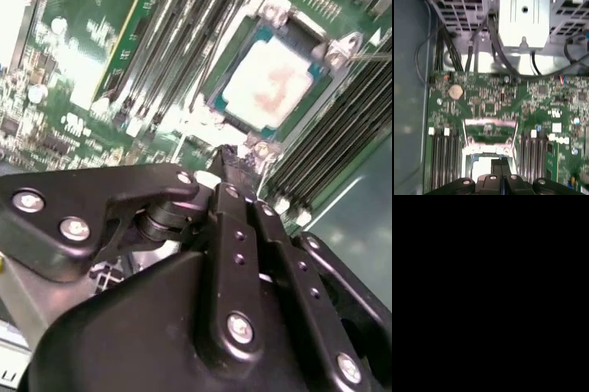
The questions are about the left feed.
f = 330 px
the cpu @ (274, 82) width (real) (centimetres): 4.3
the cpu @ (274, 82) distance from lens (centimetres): 19.2
